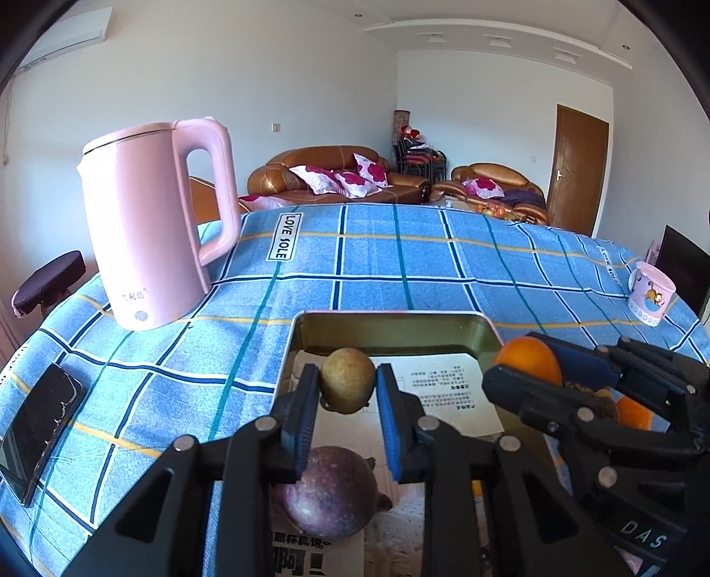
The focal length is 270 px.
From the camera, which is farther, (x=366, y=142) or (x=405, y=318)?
(x=366, y=142)

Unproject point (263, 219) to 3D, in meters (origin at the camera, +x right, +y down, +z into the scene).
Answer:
(-0.127, -0.128, 0.386)

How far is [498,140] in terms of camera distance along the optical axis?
9.886 feet

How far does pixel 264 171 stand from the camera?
2.157 meters

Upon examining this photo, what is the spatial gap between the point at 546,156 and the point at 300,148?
342.0 cm

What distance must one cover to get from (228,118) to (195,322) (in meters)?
2.421

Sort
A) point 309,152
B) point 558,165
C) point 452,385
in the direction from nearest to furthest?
point 452,385 < point 309,152 < point 558,165

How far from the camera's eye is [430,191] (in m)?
3.257

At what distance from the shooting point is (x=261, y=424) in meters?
0.077

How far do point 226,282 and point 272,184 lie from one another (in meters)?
2.106

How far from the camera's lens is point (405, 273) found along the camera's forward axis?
32.5 cm

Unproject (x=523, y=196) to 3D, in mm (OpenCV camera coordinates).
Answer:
(2240, -1361, 2716)

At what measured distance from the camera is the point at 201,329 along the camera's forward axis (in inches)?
9.56

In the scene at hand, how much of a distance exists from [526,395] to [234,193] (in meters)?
0.304

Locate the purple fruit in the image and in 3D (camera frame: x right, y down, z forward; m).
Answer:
[331, 493], at (-0.007, 0.078, 0.092)

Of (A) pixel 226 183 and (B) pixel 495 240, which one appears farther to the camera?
(B) pixel 495 240

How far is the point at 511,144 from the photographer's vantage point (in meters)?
2.926

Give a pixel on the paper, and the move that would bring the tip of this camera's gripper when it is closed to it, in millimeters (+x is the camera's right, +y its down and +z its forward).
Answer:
[448, 391], offset (78, 33, 61)

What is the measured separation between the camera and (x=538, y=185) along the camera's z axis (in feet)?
9.770

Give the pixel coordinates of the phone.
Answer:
[38,431]
